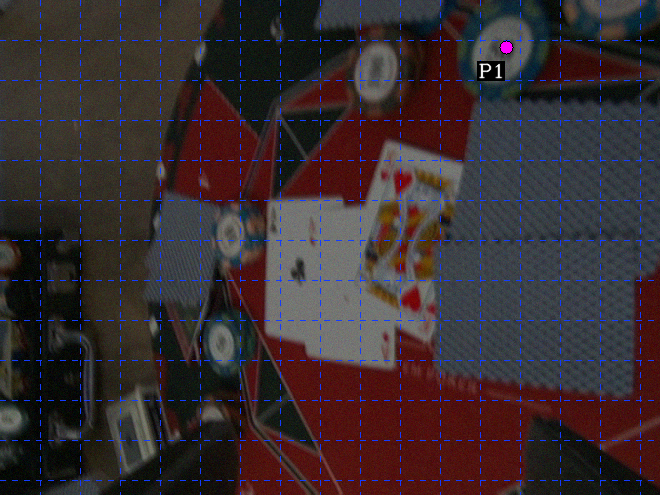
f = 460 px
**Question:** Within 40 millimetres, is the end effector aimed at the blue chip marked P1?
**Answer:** no

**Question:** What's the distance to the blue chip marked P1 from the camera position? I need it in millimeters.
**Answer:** Depth: 193 millimetres.

